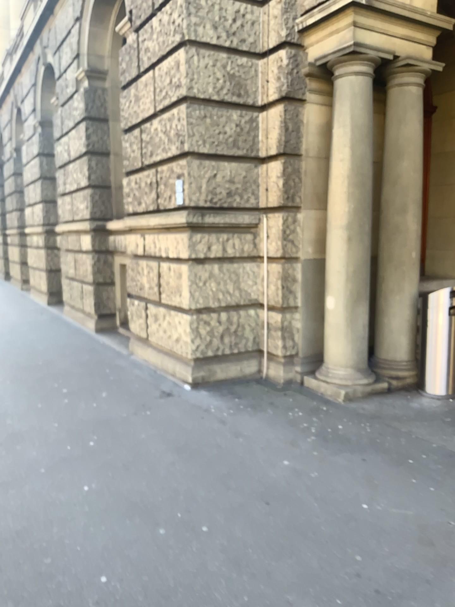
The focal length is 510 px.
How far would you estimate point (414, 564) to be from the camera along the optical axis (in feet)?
7.87

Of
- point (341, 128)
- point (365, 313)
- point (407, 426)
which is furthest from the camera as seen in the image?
point (365, 313)

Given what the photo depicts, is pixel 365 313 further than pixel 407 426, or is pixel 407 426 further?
pixel 365 313

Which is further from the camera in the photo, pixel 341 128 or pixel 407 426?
pixel 341 128

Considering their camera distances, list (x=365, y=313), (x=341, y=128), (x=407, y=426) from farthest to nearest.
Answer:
(x=365, y=313)
(x=341, y=128)
(x=407, y=426)

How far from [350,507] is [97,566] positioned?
1400 millimetres

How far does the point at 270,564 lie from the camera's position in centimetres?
240

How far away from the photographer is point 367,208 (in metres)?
4.77

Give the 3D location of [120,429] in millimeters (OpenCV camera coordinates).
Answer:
(-828, 1036, 4000)

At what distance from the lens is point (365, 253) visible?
478 centimetres

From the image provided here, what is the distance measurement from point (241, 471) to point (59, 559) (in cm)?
127

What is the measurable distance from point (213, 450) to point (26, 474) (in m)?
1.25

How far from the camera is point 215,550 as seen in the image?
2.50 metres

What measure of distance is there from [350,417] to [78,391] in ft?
8.32

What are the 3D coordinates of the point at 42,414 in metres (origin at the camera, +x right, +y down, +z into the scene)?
(-1.54, 0.99, 4.28)

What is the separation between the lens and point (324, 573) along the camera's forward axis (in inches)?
92.0

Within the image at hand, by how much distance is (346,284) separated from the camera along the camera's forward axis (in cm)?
472

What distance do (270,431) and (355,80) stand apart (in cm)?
315

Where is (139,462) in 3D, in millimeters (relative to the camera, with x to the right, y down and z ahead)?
(-583, 1113, 3434)

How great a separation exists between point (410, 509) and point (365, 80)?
3.61 meters

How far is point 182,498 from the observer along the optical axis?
298 cm

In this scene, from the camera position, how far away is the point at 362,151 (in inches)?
183
